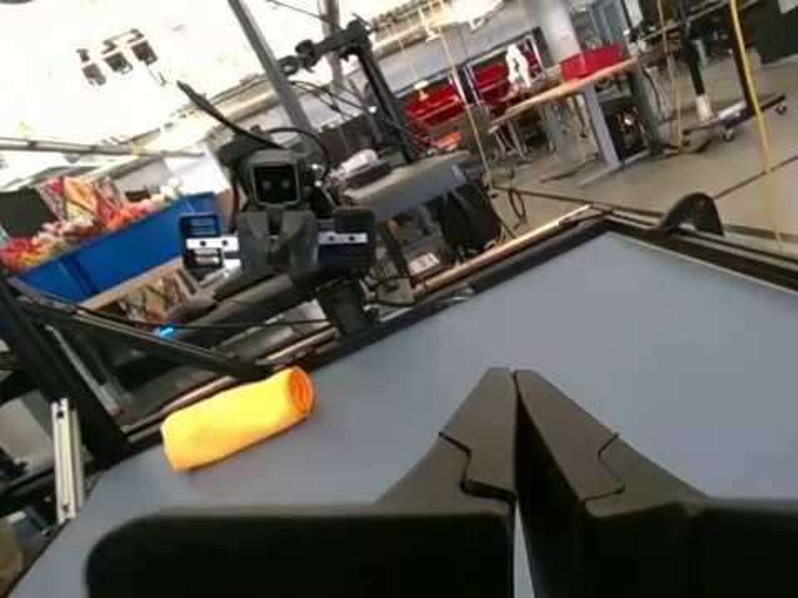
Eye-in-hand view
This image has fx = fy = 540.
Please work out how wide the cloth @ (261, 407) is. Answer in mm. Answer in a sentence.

A gripper closing on the cloth @ (261, 407) needs an opening of about 63 mm.

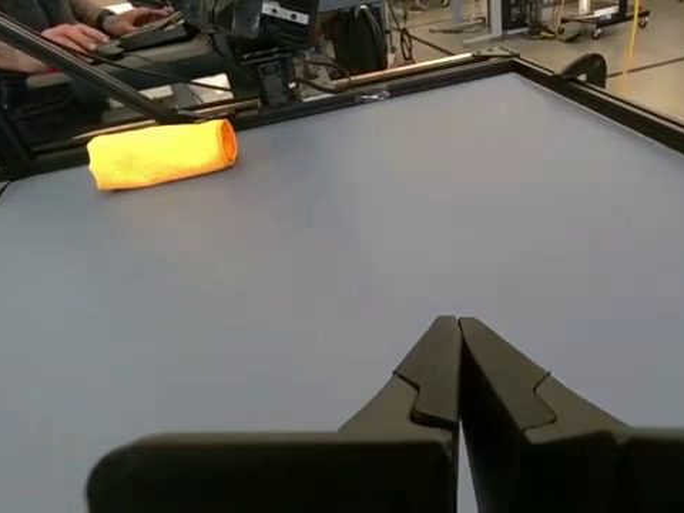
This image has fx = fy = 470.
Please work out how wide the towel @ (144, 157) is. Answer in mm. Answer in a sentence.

A gripper closing on the towel @ (144, 157) needs an opening of about 66 mm.

